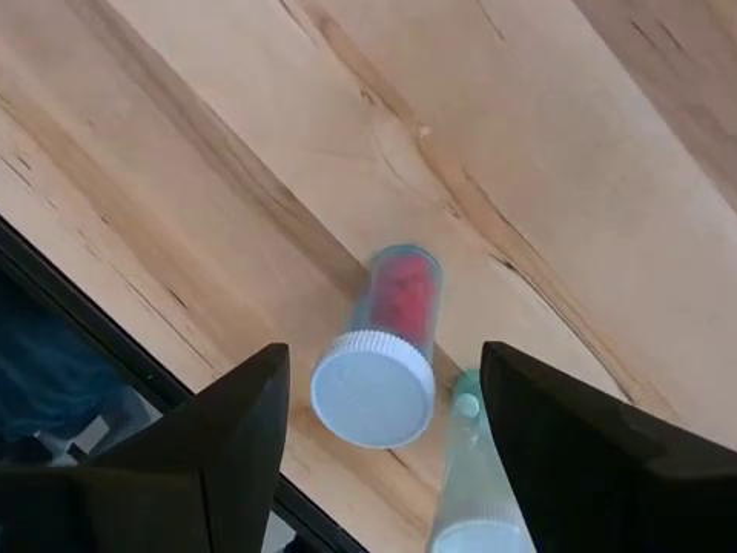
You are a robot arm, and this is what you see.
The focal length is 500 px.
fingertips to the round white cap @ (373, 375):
8 millimetres
